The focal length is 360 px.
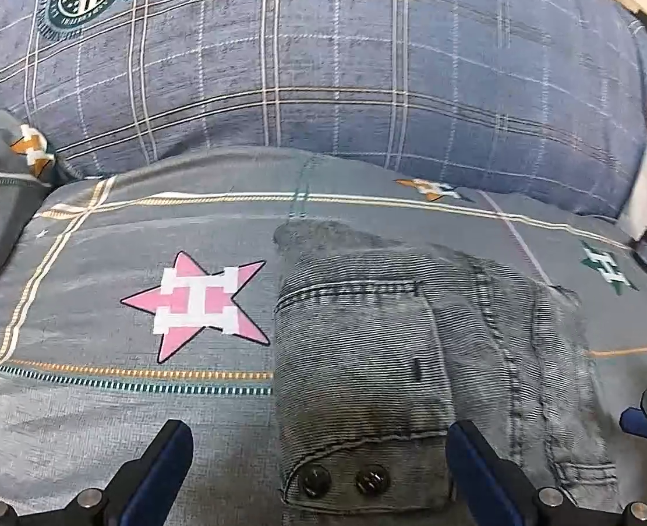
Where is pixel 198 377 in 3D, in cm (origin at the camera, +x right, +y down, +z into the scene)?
(-7.3, 6.4, 19.0)

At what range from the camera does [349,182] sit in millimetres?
391

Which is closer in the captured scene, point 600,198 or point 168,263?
point 168,263

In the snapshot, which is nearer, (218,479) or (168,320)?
(218,479)

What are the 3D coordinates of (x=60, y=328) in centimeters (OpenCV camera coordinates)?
(-18.9, 3.9, 20.4)

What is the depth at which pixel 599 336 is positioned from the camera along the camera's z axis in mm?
255

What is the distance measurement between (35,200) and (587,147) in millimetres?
785

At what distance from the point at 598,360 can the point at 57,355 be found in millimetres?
421

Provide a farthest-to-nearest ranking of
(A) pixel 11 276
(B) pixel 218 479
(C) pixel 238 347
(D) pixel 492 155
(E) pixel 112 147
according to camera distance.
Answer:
1. (D) pixel 492 155
2. (E) pixel 112 147
3. (A) pixel 11 276
4. (C) pixel 238 347
5. (B) pixel 218 479

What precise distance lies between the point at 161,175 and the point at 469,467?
1.269ft

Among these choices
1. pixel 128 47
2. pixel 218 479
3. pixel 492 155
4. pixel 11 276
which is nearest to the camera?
pixel 218 479

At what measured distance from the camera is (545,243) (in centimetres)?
35.6

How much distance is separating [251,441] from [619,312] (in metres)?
0.38

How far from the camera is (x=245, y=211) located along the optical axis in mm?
320

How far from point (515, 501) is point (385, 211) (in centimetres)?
30.5

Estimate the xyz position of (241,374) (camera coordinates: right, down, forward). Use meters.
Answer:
(-0.047, 0.063, 0.195)

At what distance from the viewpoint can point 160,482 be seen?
0.242 feet

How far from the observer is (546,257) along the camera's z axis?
33.1 centimetres

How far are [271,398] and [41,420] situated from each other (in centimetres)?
14.9

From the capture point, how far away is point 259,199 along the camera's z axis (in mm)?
338

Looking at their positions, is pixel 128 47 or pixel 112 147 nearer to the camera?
pixel 128 47

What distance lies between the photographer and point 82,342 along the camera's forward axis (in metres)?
0.20

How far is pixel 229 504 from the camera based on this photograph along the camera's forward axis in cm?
13.8
